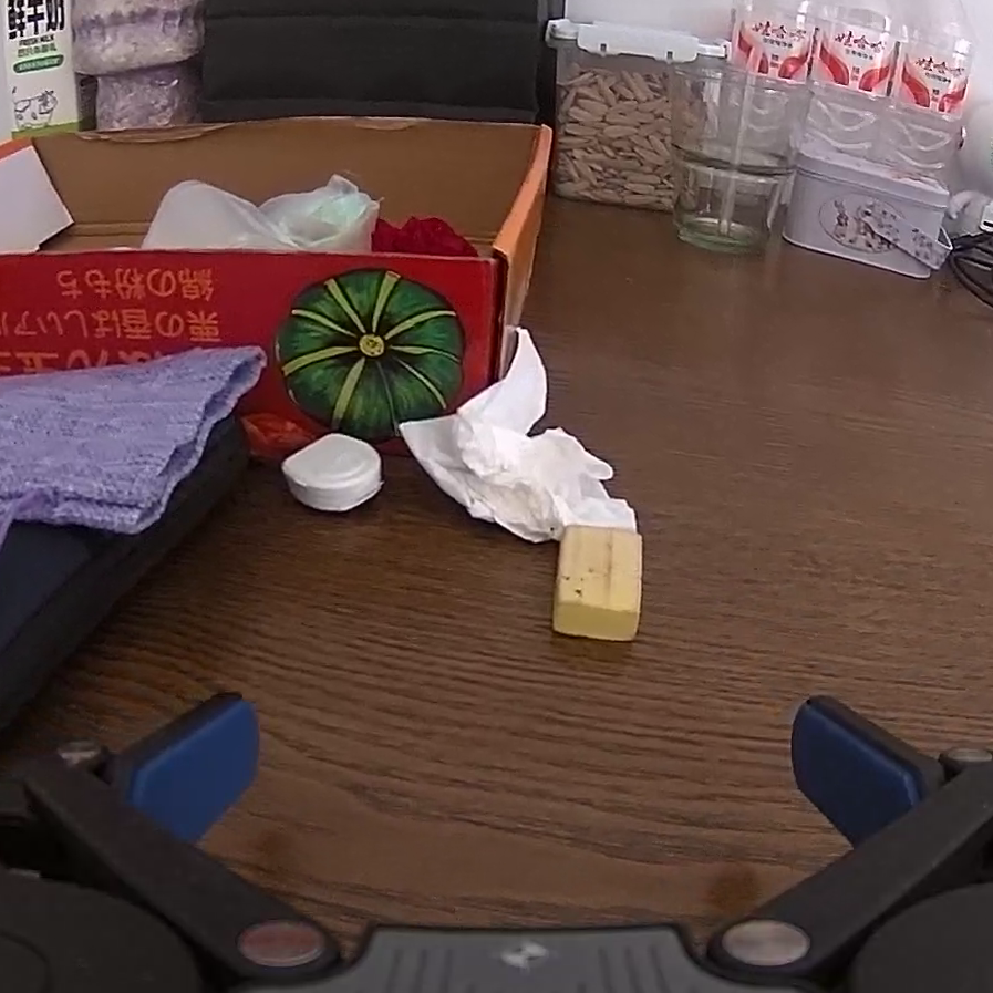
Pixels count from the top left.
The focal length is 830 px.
1. The cardboard box near (6, 265) is fixed in place; which horizontal direction should the pale yellow block near (602, 559) be shifted to reach it?
A. right B. left
B. left
2. Is the pale yellow block near (602, 559) broader than 38 mm?
A. No B. Yes
A. No
3. To put the pale yellow block near (602, 559) where the purple drawstring pouch is, should it go right or left in the photo?
A. right B. left
B. left
4. in the photo, does the cardboard box near (6, 265) have to go down or up to get to the pale yellow block near (602, 559)?
A. down B. up
A. down
5. For the purple drawstring pouch to reach the cardboard box near (6, 265), which vertical direction in the image does it need to move?
A. down B. up
B. up
